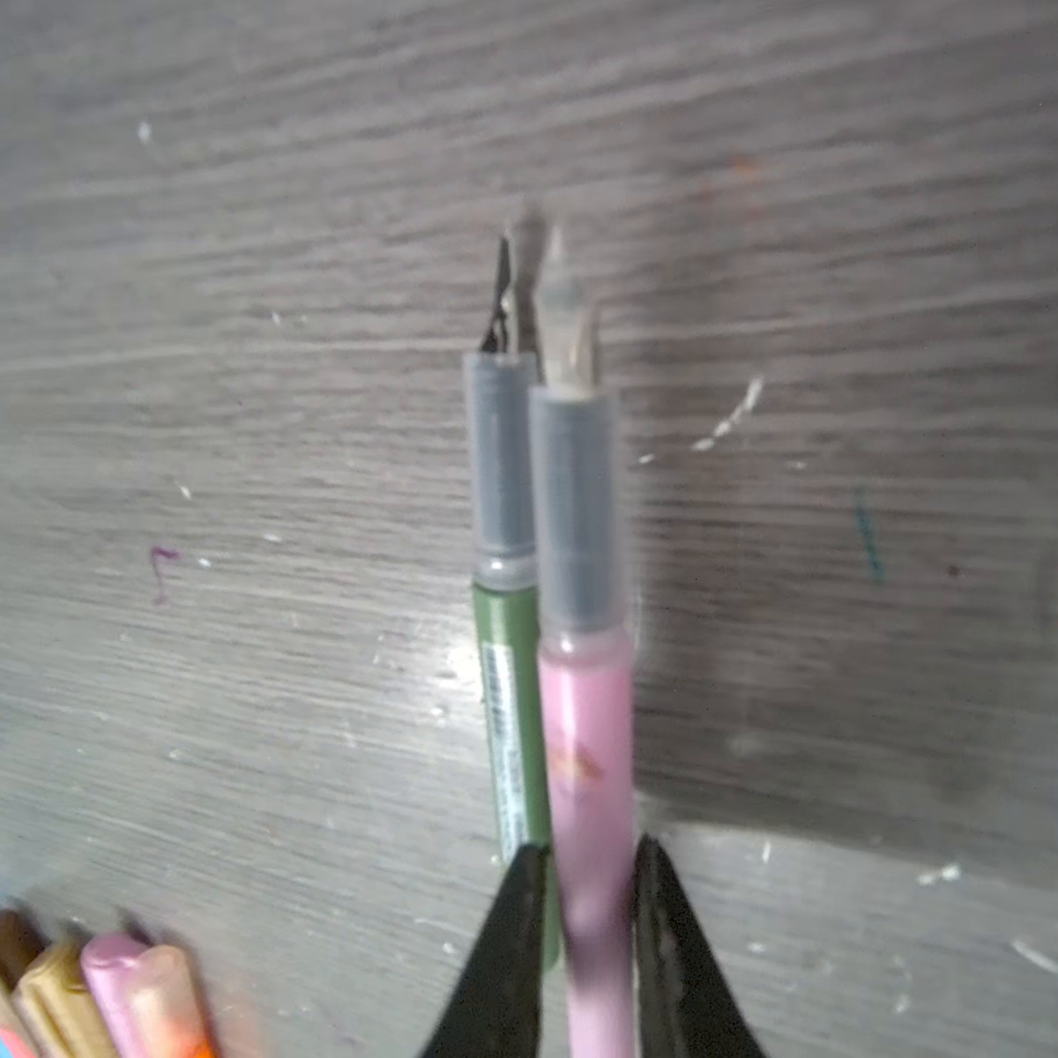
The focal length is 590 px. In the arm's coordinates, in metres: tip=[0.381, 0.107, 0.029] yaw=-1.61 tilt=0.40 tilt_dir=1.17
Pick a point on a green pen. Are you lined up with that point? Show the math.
Green pen: pixel (513, 715)
Where the gripper would land: (590, 872)
Offset right in the image ≈ -0.013 m
Offset up in the image ≈ 0.024 m
Image right, in the arm's axes = (cos(yaw), sin(yaw)) = (cos(-1.61), sin(-1.61)) = (-0.039, -0.999)
Image up, in the arm's axes = (-sin(yaw), cos(yaw)) = (0.999, -0.039)
Move = offset right · image right + offset up · image up = -0.013 · (-0.039, -0.999) + 0.024 · (0.999, -0.039) = (0.024, 0.012) m
Target = tip + move = (0.381, 0.107) + (0.024, 0.012) = (0.405, 0.119) m
Distance to move = √(0.024² + 0.012²) = 0.027 m
Lined up (within 0.02 m)? 0.027 ≥ 0.02, so no
